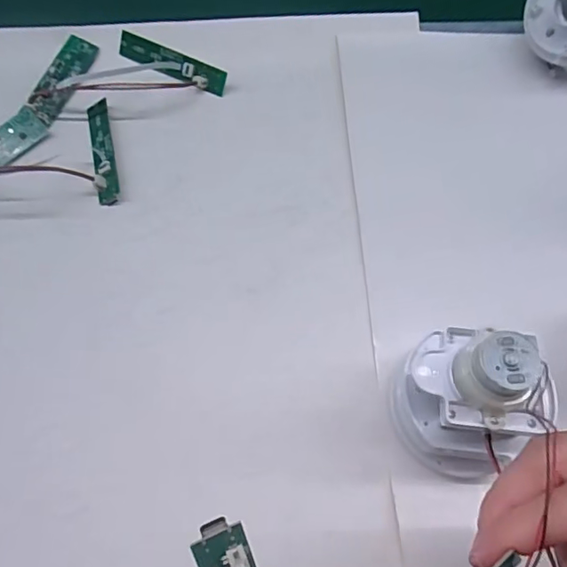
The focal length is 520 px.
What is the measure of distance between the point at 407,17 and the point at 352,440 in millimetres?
313

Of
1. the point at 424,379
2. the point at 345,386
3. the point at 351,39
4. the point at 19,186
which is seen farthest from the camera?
the point at 351,39

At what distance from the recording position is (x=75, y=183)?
1.104 ft

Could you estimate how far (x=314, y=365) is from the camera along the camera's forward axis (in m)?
0.294

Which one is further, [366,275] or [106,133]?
[106,133]

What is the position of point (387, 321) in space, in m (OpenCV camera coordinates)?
(0.059, 0.022, 0.300)

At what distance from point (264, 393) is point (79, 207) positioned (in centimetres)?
16.9

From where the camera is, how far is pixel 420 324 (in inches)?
11.96

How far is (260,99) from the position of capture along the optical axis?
14.68 inches

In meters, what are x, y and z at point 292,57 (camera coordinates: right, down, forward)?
(0.007, -0.166, 0.383)

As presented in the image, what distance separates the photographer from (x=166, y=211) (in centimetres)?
33.1

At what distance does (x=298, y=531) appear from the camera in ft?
0.838

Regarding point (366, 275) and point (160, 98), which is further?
point (160, 98)

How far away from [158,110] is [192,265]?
0.123m

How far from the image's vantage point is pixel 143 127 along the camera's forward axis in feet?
1.165

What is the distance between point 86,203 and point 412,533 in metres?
0.267

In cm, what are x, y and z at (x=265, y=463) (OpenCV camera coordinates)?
(-1.0, 9.4, 27.4)

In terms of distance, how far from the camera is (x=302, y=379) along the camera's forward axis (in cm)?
29.2

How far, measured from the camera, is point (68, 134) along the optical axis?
361mm

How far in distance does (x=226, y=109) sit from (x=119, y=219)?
11.1cm

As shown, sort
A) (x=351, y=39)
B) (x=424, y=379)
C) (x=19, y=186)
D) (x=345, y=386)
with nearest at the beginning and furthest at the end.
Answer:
(x=424, y=379) < (x=345, y=386) < (x=19, y=186) < (x=351, y=39)

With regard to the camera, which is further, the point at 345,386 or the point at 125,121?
the point at 125,121

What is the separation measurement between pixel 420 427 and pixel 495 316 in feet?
0.347
